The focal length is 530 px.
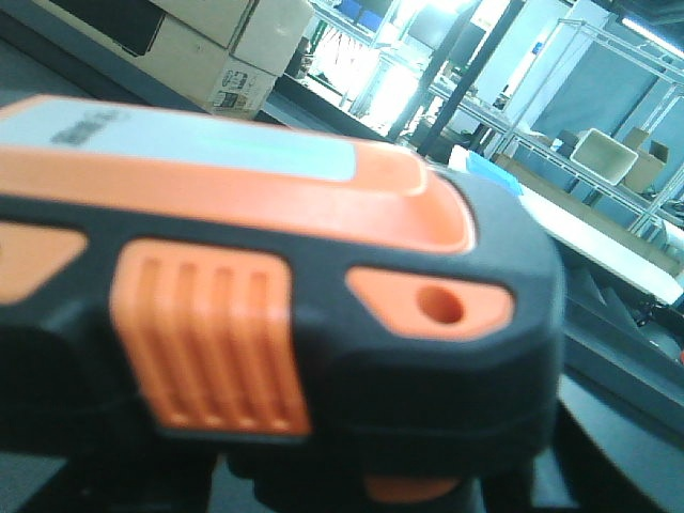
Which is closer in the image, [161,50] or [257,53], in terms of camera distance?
[161,50]

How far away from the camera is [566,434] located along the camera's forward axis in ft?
0.29

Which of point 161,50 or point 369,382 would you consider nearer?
point 369,382

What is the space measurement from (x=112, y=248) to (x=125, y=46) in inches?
33.27

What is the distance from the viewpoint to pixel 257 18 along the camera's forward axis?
31.40 inches

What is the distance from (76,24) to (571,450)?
91.2cm

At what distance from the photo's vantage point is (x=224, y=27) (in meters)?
0.76

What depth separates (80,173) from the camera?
0.07m

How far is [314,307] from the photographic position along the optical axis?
58 mm

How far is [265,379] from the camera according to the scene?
0.06 metres

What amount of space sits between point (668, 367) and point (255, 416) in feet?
3.77

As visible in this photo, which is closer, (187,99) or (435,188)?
(435,188)

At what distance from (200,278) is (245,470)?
37mm

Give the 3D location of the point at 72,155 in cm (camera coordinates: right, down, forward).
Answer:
(-3.6, -1.2, 7.2)

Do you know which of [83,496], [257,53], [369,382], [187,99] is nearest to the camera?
[369,382]

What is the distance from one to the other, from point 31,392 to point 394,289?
0.04 m

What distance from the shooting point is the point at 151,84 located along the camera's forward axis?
78.9cm

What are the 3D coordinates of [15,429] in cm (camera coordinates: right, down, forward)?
(-4.0, 2.3, 6.6)

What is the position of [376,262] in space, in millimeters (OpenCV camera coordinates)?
(5, 3, 63)

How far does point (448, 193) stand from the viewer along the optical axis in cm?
7.6

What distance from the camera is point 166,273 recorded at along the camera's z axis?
59 millimetres

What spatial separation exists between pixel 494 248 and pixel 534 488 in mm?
41

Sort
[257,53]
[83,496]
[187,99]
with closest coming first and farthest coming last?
[83,496], [187,99], [257,53]
